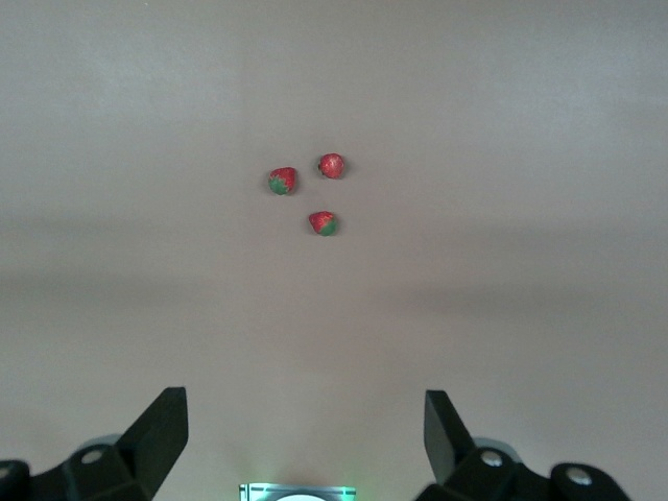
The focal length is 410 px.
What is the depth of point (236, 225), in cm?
55.0
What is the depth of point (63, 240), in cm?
55.6
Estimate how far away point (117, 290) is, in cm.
57.7
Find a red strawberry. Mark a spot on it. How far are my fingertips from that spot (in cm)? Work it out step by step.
Where the fingertips would meet: pixel (310, 399), depth: about 16.4 cm
Red strawberry: pixel (282, 177), depth: about 50.1 cm
Forward = object depth - fingertip depth = 50.1 - 16.4 = 33.7 cm
Right of the fingertips: about -5.7 cm
Down from the fingertips: about -15.2 cm
Straight-line distance = sqrt(forward^2 + right^2 + down^2) = sqrt(33.7^2 + (-5.7)^2 + (-15.2)^2) = 37.4 cm
